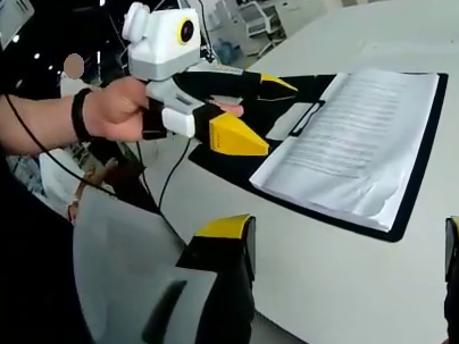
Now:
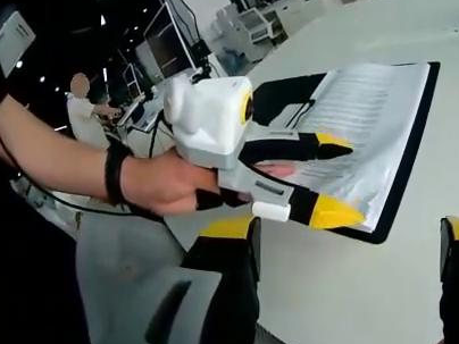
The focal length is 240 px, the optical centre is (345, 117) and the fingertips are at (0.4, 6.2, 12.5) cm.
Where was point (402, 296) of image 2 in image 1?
[416, 292]
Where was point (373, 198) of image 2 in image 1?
[388, 199]
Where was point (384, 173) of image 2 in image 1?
[399, 176]
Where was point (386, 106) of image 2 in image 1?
[398, 111]
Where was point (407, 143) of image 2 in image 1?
[419, 148]
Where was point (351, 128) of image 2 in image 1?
[364, 130]
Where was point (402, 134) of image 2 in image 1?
[415, 139]
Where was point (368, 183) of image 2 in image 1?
[384, 185]
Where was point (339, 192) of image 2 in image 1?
[356, 192]
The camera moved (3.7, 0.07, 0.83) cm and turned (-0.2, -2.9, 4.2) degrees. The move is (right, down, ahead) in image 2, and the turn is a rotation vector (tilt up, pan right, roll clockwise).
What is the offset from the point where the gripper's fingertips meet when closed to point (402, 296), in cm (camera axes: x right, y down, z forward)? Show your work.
Match in image 1: (416, 292)
Lens distortion: too large to triangulate
Depth ≈ 15.1 cm
Right of the camera ≈ 4.6 cm
Down from the camera ≈ 14.6 cm
Offset = (right, down, depth) - fingertips = (4.6, 14.6, 15.1) - (0.4, 6.2, 12.5) = (4.2, 8.4, 2.6) cm
If I closed now, would that point be between the fingertips? no
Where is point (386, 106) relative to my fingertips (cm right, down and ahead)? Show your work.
Match in image 1: (398, 111)
Lens distortion: small
Corrected for the turn = (398, 111) rotated by (0.2, 2.9, -4.2) degrees = (410, 106)
Shift in x = 410 - 386 = 24 px
Pixels from centre = 410 - 345 = 65 px
Depth = (focal length × move right - pixels from centre × move ahead) / shift = (240 × 3.7 - 65 × 0.83) / 24 = (888 - 53.95) / 24 = 834.05 / 24 = 34.8 cm
Right of the camera = (x - centre x) × depth / focal length = (386 - 345) × 34.8 / 240 = 5.9 cm
Down from the camera = (y - centre y) × depth / focal length = (106 - 117) × 34.8 / 240 = -1.6 cm
Offset = (right, down, depth) - fingertips = (5.9, -1.6, 34.8) - (0.4, 6.2, 12.5) = (5.5, -7.8, 22.3) cm
If I closed now, would that point be between the fingertips? no
